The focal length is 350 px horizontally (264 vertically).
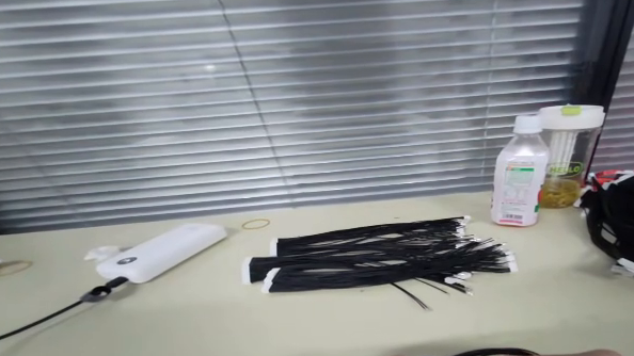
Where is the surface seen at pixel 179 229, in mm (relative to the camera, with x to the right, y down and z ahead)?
(-192, 103, 538)

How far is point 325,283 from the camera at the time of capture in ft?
1.182

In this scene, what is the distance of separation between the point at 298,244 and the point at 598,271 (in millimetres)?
362

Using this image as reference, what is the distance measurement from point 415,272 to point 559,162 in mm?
313

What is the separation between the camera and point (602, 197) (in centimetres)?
41.1

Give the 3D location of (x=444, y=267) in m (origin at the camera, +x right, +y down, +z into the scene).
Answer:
(0.135, 0.127, 0.345)

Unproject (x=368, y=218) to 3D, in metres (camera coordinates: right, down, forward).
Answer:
(0.081, 0.086, 0.549)

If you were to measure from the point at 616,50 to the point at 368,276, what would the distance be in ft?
1.811

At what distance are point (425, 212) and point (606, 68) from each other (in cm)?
39.0

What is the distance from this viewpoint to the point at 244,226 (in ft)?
1.937

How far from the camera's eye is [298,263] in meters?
0.414

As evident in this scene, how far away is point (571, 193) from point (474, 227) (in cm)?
17.8

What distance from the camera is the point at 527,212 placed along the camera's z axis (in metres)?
0.416

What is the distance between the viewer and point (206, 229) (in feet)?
1.768

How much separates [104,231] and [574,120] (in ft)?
2.737

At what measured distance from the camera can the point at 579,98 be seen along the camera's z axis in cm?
53.7

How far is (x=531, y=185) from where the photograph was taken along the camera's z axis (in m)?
0.399

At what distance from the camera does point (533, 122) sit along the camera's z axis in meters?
0.404
